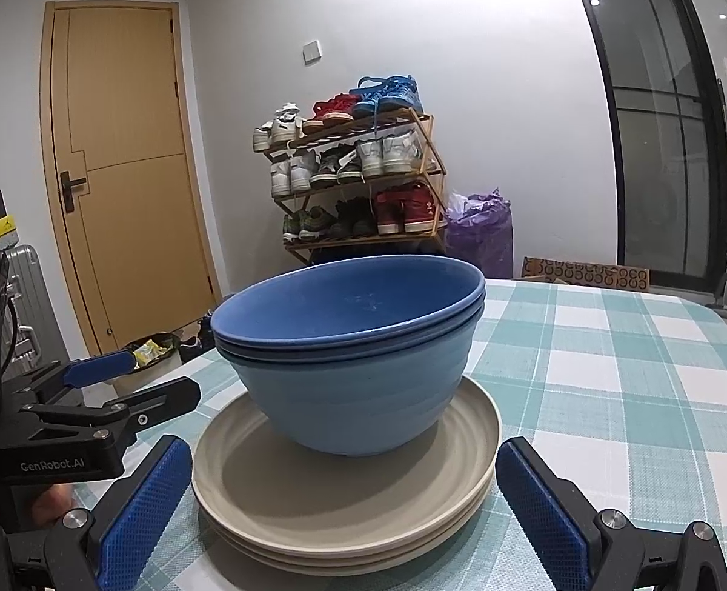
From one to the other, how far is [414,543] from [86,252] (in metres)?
2.207

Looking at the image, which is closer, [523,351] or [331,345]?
[331,345]

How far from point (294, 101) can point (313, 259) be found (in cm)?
85.4

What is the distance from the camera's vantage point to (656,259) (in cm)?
168.5

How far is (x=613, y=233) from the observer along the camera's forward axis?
120.6 cm

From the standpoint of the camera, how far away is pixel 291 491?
20.6 centimetres

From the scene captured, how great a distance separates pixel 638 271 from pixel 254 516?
1500 mm

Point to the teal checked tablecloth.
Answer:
(629, 377)

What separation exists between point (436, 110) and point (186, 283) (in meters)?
1.822

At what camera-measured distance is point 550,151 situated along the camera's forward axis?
1.231 metres

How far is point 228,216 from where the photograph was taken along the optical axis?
2305 millimetres

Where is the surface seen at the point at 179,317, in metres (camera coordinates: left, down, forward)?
(1.199, 0.125, 2.220)

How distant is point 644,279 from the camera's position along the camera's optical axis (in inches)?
44.76

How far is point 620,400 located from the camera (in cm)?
27.2

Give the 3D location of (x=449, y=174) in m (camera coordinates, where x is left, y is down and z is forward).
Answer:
(-0.358, -0.507, 1.476)

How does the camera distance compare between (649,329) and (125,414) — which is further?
(649,329)

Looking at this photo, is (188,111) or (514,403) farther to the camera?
(188,111)

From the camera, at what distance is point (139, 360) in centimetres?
99.8
